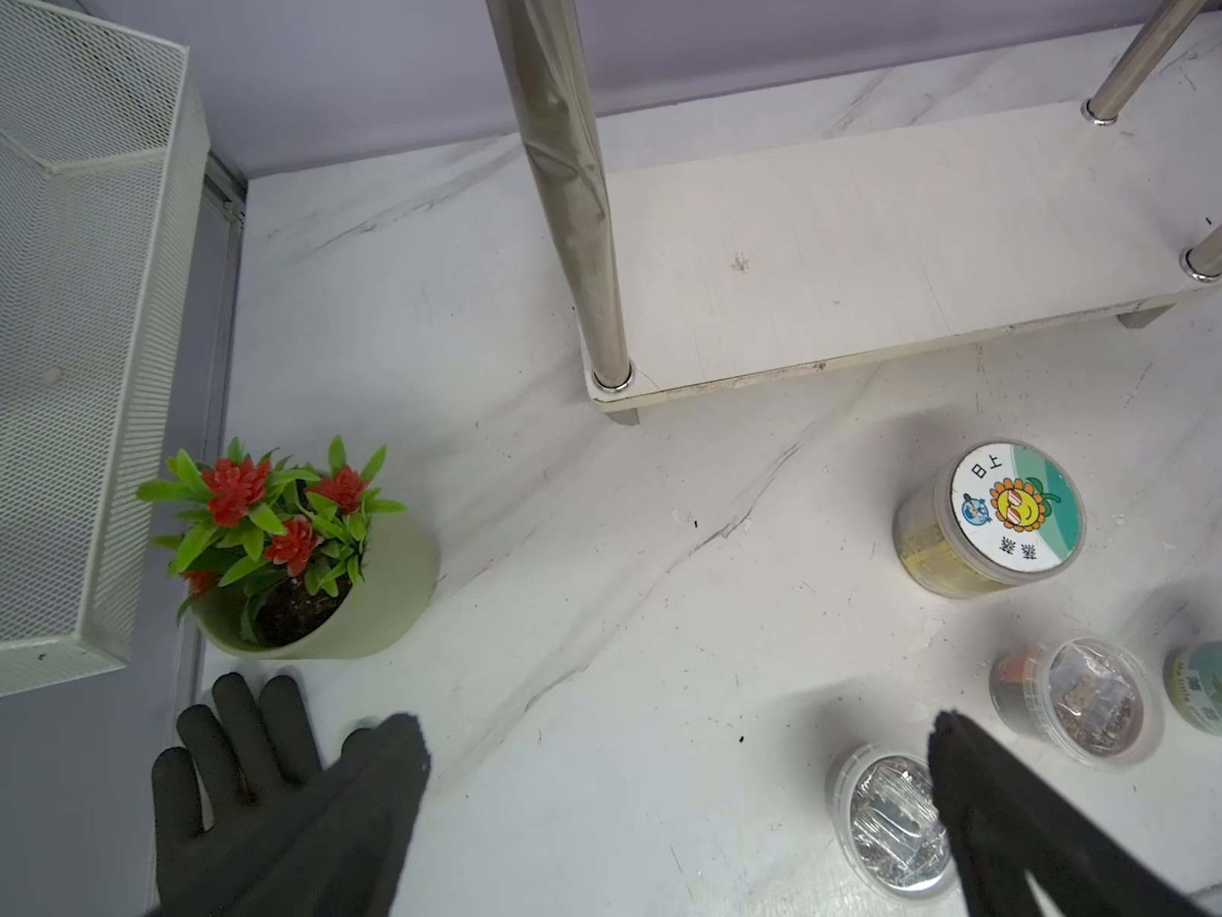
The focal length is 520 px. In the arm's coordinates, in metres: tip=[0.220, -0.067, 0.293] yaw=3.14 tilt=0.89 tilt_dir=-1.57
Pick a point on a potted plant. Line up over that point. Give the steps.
Potted plant: at (305, 562)
Going straight down, the gripper lands at: (685, 711)
Gap right in the picture: about -0.202 m
Gap up in the picture: about 0.070 m
Picture right, in the arm's axes = (cos(yaw), sin(yaw)) = (cos(3.14), sin(3.14)) = (-1.000, 0.002)
Picture up, in the arm's axes = (-sin(yaw), cos(yaw)) = (-0.002, -1.000)
Move = gap right * picture right + gap up * picture up = -0.202 * (-1.000, 0.002) + 0.070 * (-0.002, -1.000) = (0.202, -0.070) m
Target = tip + move = (0.220, -0.067) + (0.202, -0.070) = (0.422, -0.137) m
Length of the move = sqrt(0.202^2 + (-0.070)^2) = 0.214 m
Lined up before the move (within 0.02 m)? 0.214 >= 0.02, so no
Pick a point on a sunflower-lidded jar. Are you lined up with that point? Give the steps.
Sunflower-lidded jar: at (993, 526)
Going straight down, the gripper lands at: (685, 711)
Gap right in the picture: about 0.182 m
Gap up in the picture: about 0.093 m
Picture right, in the arm's axes = (cos(yaw), sin(yaw)) = (cos(3.14), sin(3.14)) = (-1.000, 0.002)
Picture up, in the arm's axes = (-sin(yaw), cos(yaw)) = (-0.002, -1.000)
Move = gap right * picture right + gap up * picture up = 0.182 * (-1.000, 0.002) + 0.093 * (-0.002, -1.000) = (-0.182, -0.093) m
Target = tip + move = (0.220, -0.067) + (-0.182, -0.093) = (0.038, -0.160) m
Length of the move = sqrt((-0.182)^2 + (-0.093)^2) = 0.204 m
Lined up (within 0.02 m)? 0.204 >= 0.02, so no
